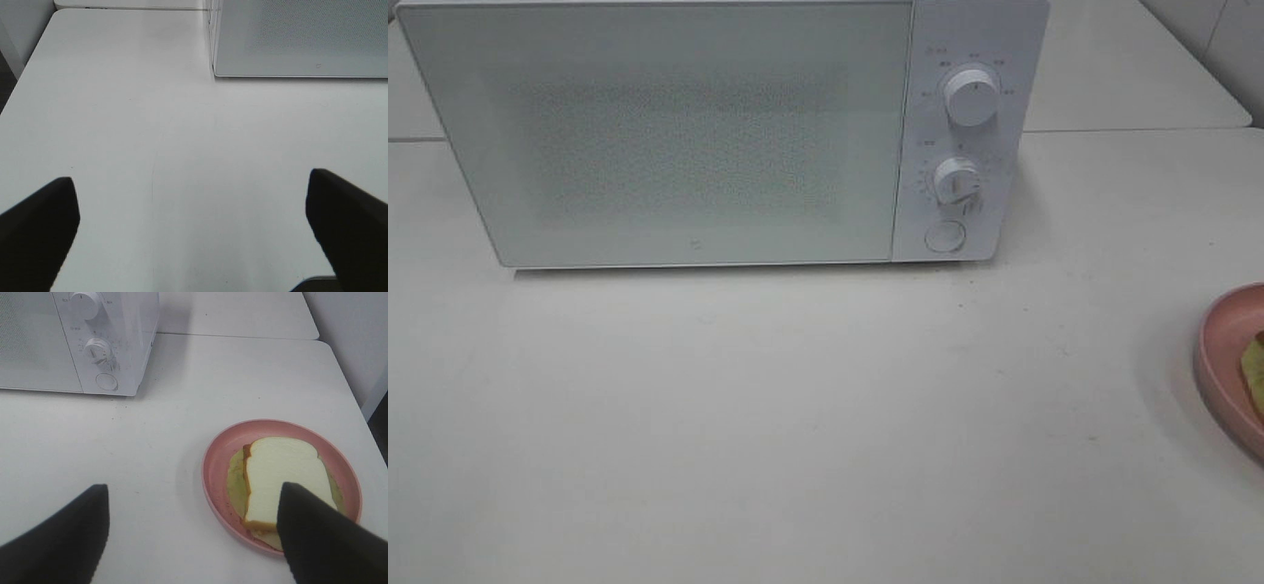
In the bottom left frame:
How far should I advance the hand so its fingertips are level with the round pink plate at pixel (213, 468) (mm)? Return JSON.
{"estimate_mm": 285}

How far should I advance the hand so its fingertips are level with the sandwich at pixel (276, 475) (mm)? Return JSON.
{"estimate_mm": 235}

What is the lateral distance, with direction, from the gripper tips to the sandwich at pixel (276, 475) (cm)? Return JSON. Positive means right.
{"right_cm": 11.0}

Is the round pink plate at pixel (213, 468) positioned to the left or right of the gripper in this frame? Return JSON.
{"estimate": "right"}

